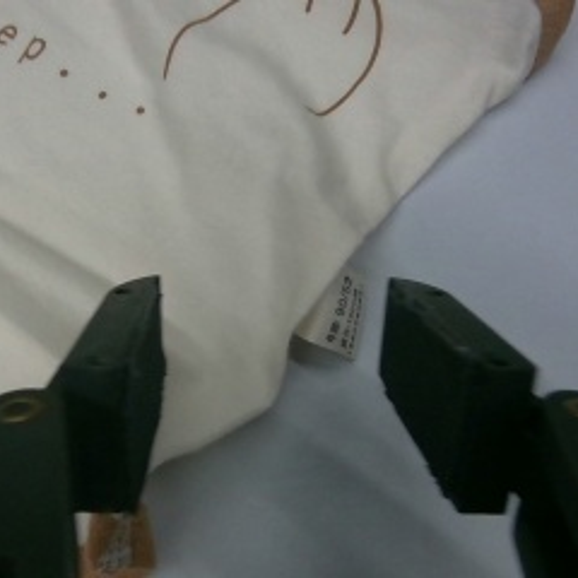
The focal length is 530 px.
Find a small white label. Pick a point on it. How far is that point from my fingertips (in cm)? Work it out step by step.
Where the fingertips would meet: at (271, 318), depth ≈ 11.2 cm
Small white label: at (338, 316), depth ≈ 12.8 cm
Ahead = object depth − fingertip depth = 12.8 − 11.2 = 1.6 cm
Right of the fingertips ≈ 1.8 cm
Down from the fingertips ≈ 0.0 cm
Total distance = √(ahead² + right² + down²) = √(1.6² + 1.8² + 0.0²) = 2.4 cm
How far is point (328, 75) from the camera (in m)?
0.156
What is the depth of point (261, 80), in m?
0.157
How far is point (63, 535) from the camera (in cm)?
4.8
